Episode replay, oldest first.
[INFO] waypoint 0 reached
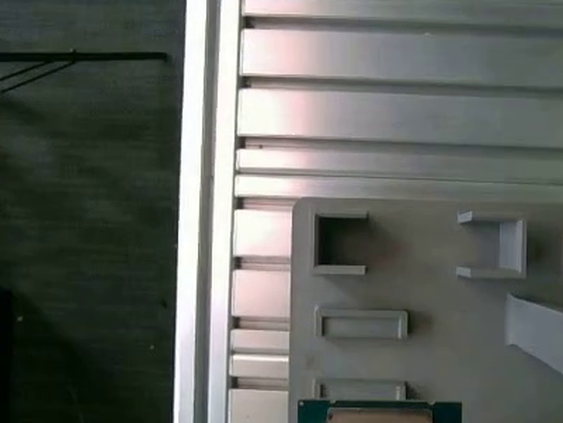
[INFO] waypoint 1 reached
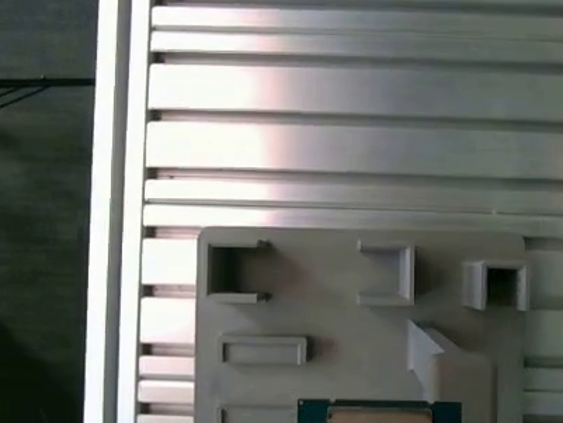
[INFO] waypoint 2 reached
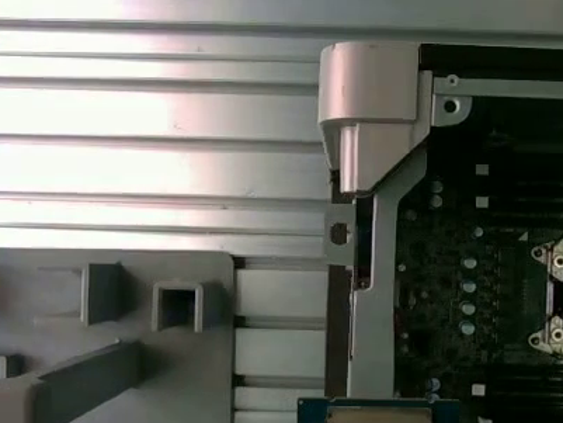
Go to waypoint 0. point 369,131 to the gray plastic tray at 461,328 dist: 142 mm.
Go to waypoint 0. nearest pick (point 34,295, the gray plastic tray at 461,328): The gray plastic tray at 461,328.
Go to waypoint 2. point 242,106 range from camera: 393 mm.
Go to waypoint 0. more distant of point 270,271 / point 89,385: Point 89,385.
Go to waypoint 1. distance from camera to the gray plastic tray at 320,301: 366 mm.
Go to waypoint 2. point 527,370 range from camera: 331 mm.
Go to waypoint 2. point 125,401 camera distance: 376 mm.
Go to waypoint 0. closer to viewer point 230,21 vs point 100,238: Point 230,21.
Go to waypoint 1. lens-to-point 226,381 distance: 367 mm.
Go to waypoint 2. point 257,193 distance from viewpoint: 386 mm.
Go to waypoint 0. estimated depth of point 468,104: 362 mm.
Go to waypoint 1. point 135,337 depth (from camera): 386 mm.
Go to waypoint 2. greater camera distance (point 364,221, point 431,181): Point 431,181.
